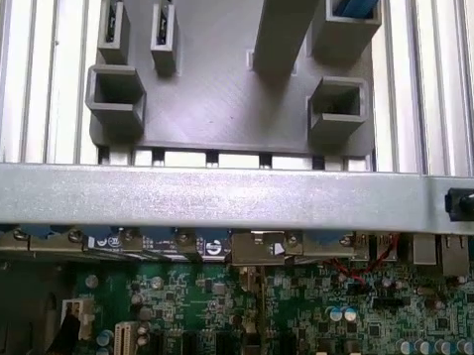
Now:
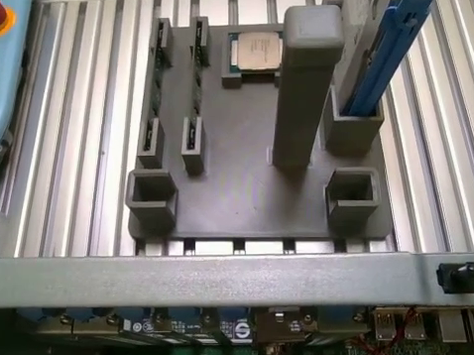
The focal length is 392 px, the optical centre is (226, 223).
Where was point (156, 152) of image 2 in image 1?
[120, 44]
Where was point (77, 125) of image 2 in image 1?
[24, 5]
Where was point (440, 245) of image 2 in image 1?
[419, 167]
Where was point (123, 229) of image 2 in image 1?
[84, 134]
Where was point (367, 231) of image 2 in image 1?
[348, 149]
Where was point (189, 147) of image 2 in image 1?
[160, 41]
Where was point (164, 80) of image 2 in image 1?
out of view
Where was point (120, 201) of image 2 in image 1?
[79, 102]
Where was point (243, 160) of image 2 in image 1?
[220, 61]
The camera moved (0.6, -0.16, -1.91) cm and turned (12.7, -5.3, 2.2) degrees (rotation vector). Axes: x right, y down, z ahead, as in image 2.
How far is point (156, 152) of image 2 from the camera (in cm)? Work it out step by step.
Same point in image 1: (120, 44)
Lens distortion: small
Corrected for the turn = (120, 44) rotated by (-12.7, 5.3, -2.2) degrees = (159, 146)
Parallax in y = 146 − 152 = -6 px, too small to triangulate
Depth ≈ 31.3 cm
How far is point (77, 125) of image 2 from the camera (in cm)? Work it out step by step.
Same point in image 1: (24, 5)
Lens distortion: small
Corrected for the turn = (24, 5) rotated by (-12.7, 5.3, -2.2) degrees = (77, 120)
Parallax in y = 120 − 125 = -5 px, too small to triangulate
Depth ≈ 36.2 cm
